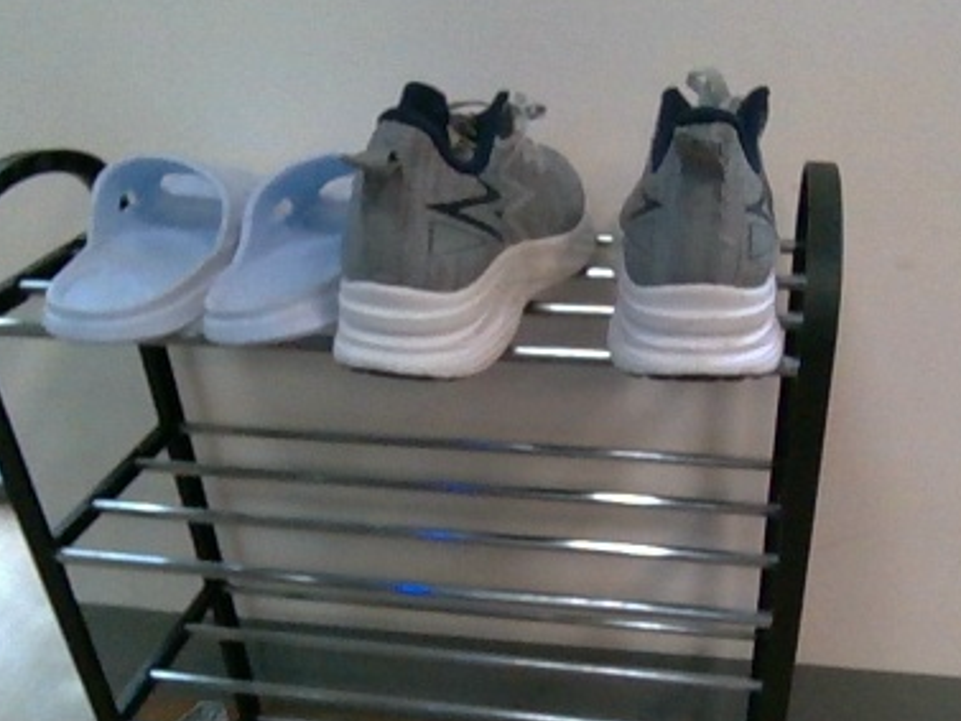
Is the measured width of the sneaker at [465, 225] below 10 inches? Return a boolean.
True

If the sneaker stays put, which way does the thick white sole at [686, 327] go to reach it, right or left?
Left

